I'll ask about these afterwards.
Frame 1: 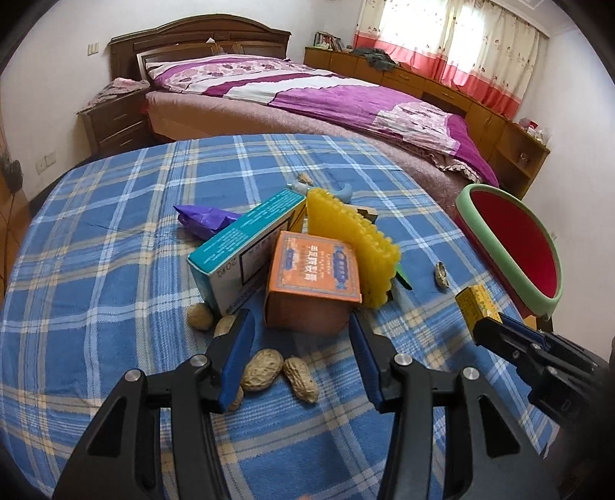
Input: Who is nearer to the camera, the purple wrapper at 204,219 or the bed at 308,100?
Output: The purple wrapper
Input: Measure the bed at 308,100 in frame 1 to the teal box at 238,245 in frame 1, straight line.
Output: 88.4 cm
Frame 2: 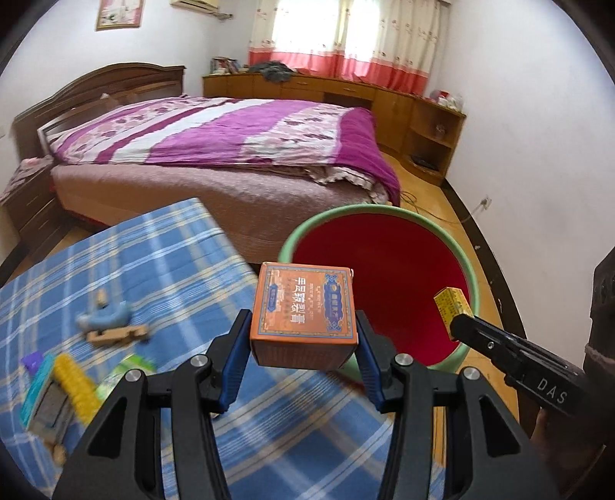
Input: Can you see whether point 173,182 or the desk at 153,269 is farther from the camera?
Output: Point 173,182
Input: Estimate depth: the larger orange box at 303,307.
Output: 10.7 cm
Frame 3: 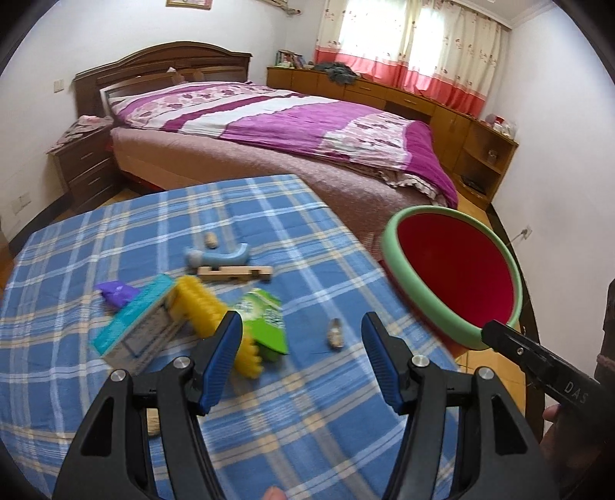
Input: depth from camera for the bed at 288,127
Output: 78.9 cm
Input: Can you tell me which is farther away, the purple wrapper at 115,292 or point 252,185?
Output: Point 252,185
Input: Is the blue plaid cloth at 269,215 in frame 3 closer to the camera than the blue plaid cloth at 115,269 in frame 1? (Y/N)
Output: N
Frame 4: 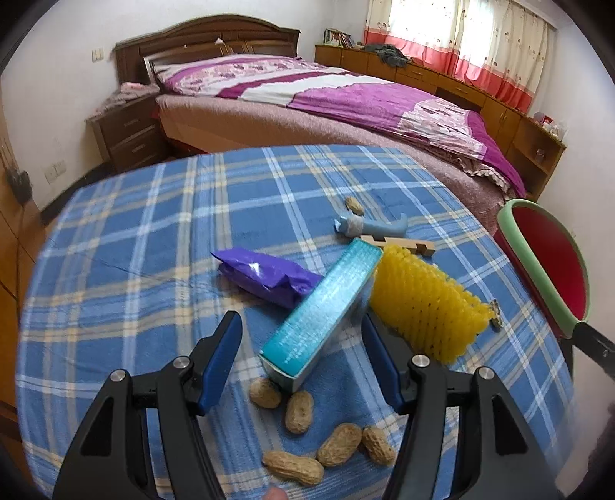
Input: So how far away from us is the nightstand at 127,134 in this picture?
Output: 100.9 cm
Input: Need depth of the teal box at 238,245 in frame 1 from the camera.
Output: 12.3 cm
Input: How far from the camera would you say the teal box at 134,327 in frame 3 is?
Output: 13.2 cm
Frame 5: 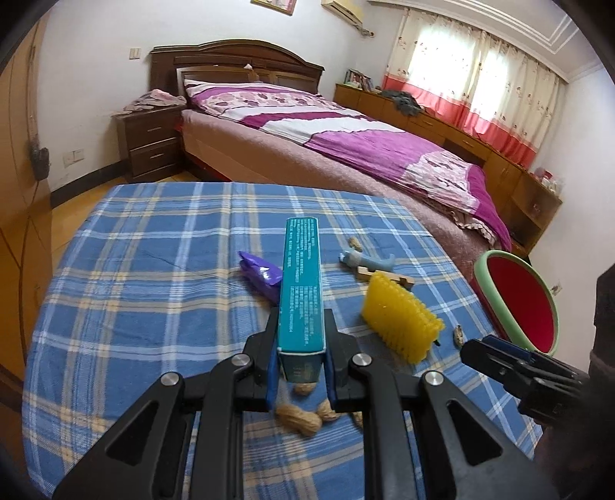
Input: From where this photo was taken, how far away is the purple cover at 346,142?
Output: 90.9 cm
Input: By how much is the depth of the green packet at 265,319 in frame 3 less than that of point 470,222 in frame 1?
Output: 5.6 cm
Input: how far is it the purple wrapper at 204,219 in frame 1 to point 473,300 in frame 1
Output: 21.0 cm
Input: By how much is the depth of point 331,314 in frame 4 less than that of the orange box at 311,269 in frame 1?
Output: 2.1 cm
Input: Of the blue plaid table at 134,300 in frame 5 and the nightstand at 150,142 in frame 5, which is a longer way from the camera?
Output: The nightstand
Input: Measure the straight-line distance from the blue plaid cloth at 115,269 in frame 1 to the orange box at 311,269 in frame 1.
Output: 16.3 cm
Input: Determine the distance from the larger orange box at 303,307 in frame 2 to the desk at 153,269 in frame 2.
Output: 22.8 cm
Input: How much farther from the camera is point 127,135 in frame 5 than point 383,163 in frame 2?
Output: 37.6 cm
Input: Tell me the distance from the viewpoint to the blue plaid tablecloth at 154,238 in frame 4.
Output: 18.8 cm
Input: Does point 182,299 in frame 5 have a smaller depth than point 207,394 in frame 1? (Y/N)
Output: N
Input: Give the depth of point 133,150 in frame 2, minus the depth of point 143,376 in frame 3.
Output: 69.4 cm
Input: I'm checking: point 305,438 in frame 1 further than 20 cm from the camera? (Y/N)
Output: N
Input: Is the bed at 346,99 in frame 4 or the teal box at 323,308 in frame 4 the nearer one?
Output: The teal box
